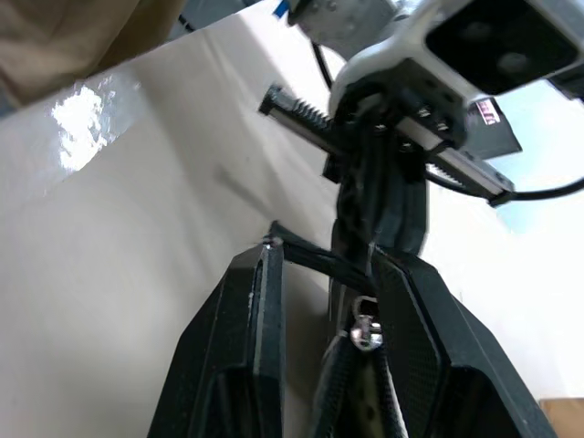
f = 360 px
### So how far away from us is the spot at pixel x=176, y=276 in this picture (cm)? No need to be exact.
16cm

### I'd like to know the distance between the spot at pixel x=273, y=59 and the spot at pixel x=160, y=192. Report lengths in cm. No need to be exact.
21cm

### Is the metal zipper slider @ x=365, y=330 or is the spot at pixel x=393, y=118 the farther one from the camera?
The spot at pixel x=393, y=118

